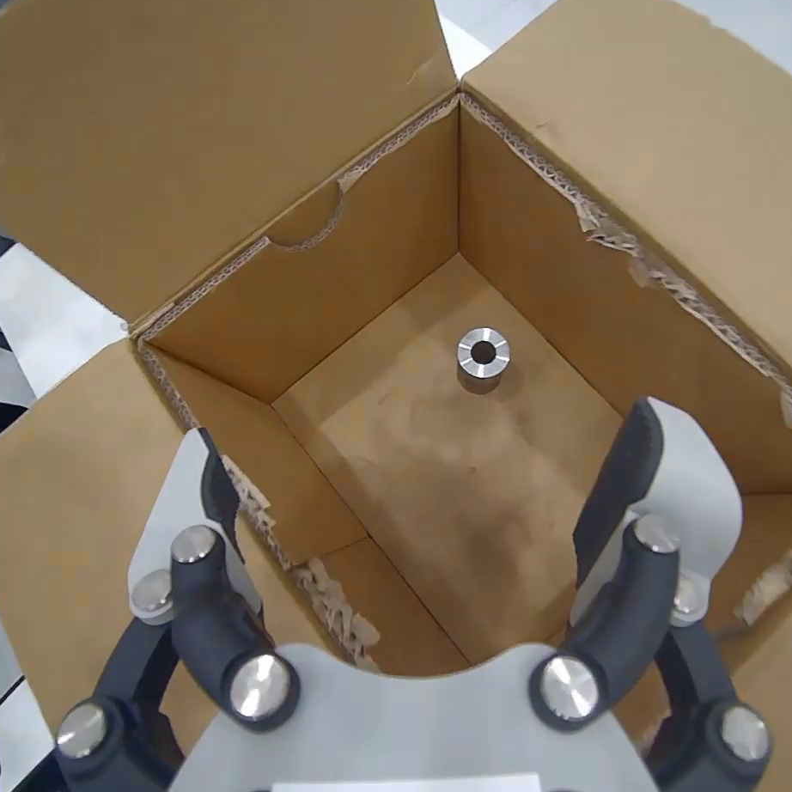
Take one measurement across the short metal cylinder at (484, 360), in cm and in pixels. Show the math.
True size ≈ 3.8 cm
Opposite edges: (457, 360), (509, 360)
Size in the image = 509 − 457 = 52 px
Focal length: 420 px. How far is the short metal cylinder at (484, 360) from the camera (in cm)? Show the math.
Depth = focal length × true size ÷ size in the image = 420 × 3.8 ÷ 52 = 30.7 cm
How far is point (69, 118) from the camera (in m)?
0.145
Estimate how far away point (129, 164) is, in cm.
16.7
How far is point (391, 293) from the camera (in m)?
0.354
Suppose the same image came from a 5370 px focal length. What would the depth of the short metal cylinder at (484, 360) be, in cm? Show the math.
Depth = focal length × true size ÷ size in the image = 5370 × 3.8 ÷ 52 = 392.4 cm
